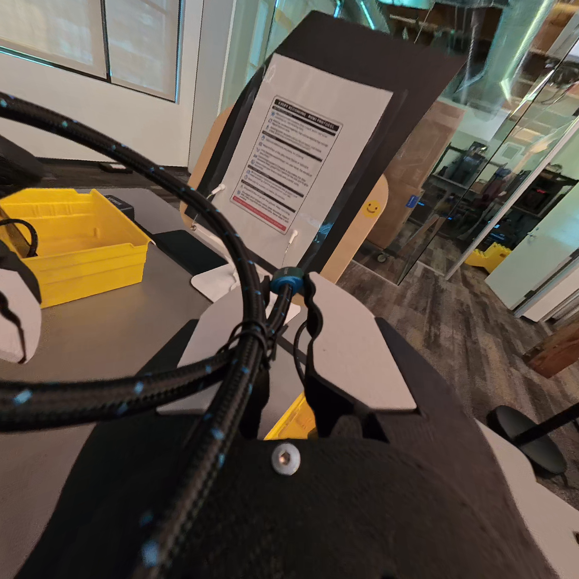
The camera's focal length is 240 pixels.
Depth to the printed sheet at (300, 162), please. [feet] Digits only.
Answer:
1.2
How far back from the lens is the surface at (528, 330) in feet? Digits only.
Answer:
9.8
For this photo, is the surface at (534, 255) or the surface at (91, 124) closer to the camera?
Answer:
surface at (91, 124)
Could you check if the surface at (152, 101) is closer to the camera than 4 feet?
Answer:
no
depth from camera for the surface at (571, 371)
[feet] Digits only.
Answer:
8.1
Has the surface at (375, 99) got more than 2 feet of space between it and the camera?
Answer:
no
Q: distance between the printed sheet at (300, 162) and the surface at (534, 255) in feet? Digits only.
Answer:
14.9
Guess how far the surface at (252, 15) is from the lens. [feet] Digits only.
Answer:
8.7
